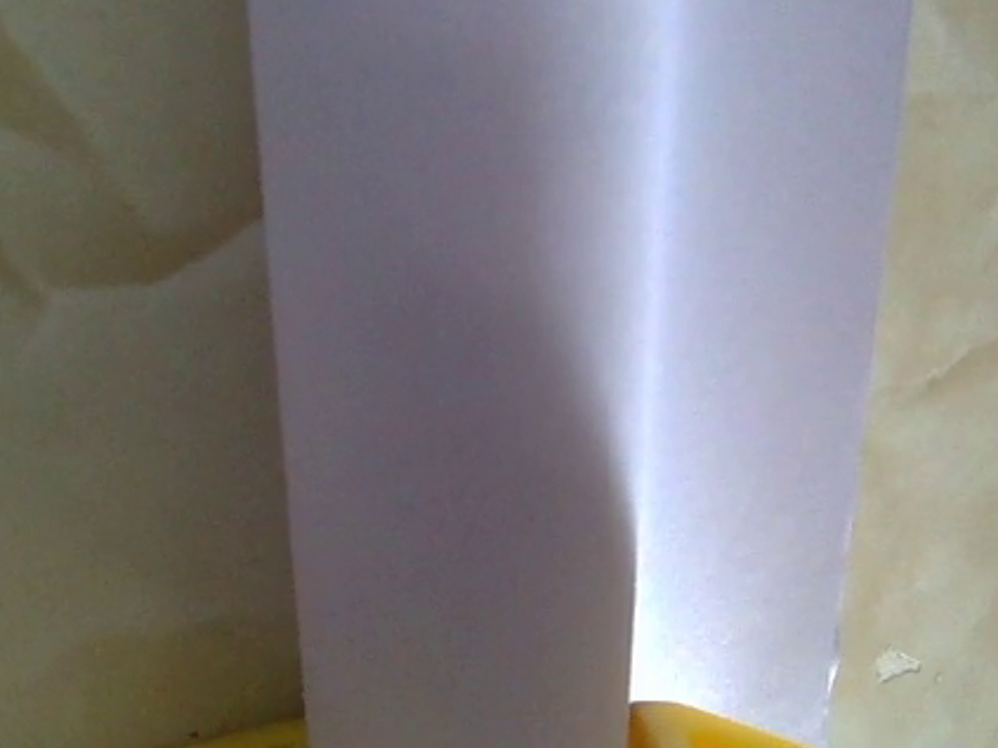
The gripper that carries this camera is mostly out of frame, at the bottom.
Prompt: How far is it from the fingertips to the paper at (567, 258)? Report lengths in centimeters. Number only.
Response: 5.5

